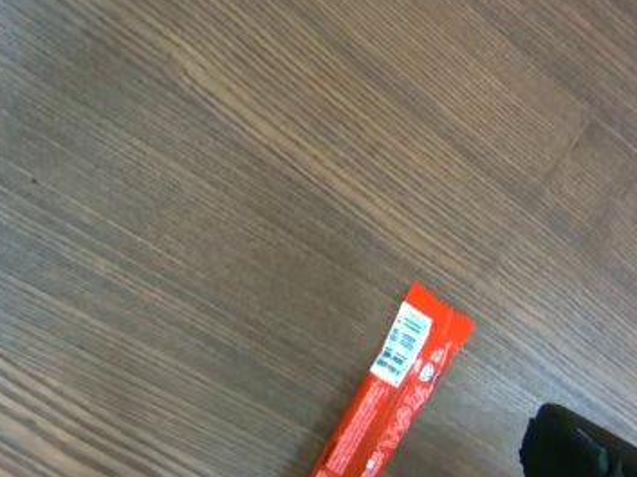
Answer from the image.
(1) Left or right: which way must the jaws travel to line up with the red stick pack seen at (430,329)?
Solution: Right.
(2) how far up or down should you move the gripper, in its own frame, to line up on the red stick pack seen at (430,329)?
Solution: 3.0 inches down.
